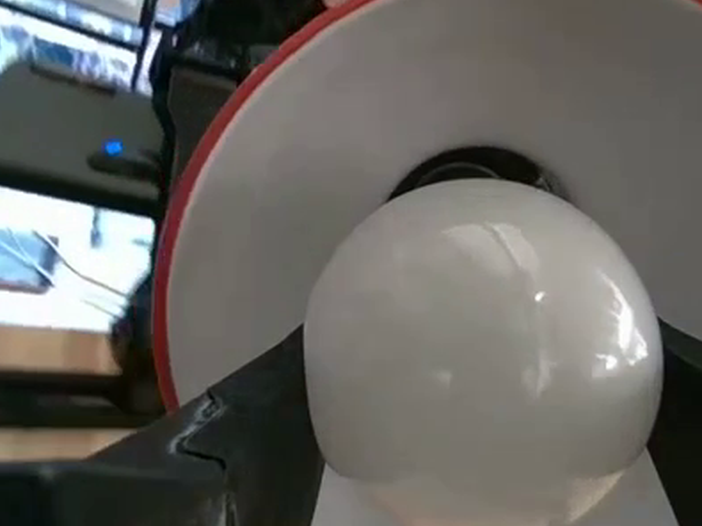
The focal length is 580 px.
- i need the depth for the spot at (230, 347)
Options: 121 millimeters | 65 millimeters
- 121 millimeters
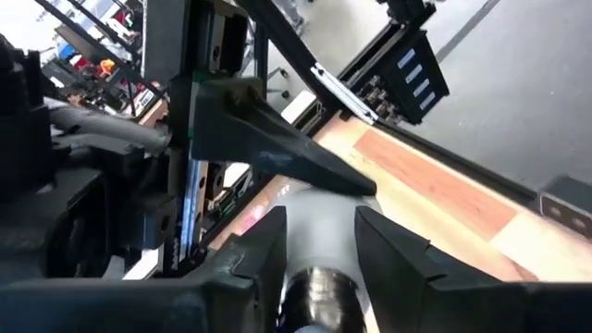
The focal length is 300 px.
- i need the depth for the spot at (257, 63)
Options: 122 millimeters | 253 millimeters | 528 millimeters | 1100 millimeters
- 528 millimeters
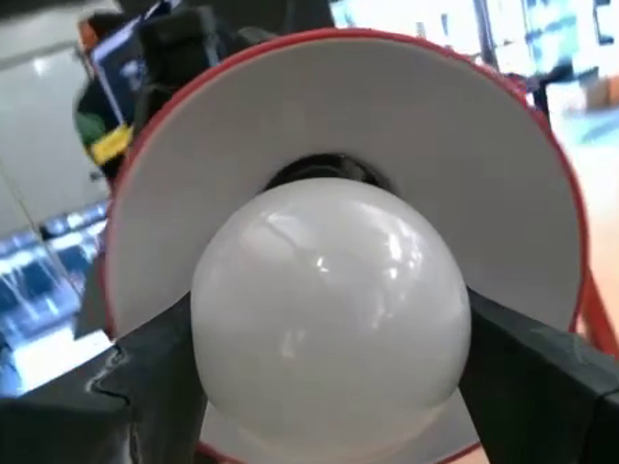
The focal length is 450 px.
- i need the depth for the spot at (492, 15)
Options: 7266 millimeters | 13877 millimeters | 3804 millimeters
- 3804 millimeters
